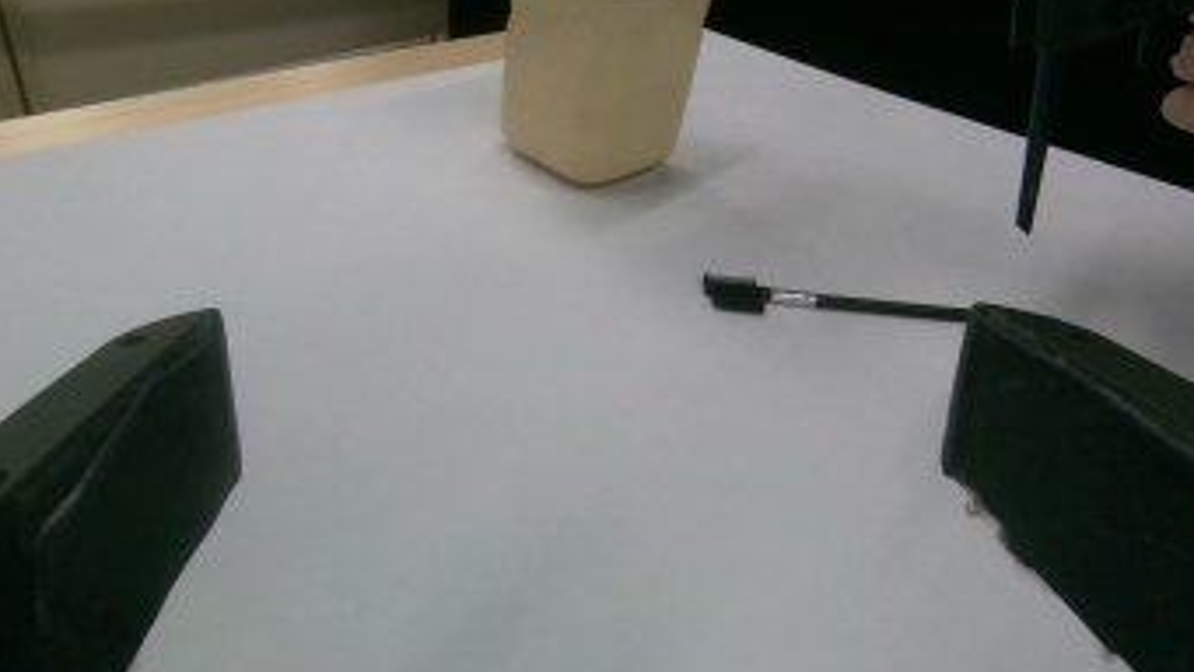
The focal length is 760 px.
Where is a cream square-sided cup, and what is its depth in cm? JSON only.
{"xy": [604, 61], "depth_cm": 36.2}
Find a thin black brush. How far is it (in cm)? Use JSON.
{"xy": [828, 295], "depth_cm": 33.7}
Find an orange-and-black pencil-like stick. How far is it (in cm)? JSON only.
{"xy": [1045, 96], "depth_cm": 25.9}
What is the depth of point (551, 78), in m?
0.38
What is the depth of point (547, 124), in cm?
39.6
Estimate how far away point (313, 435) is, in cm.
24.5
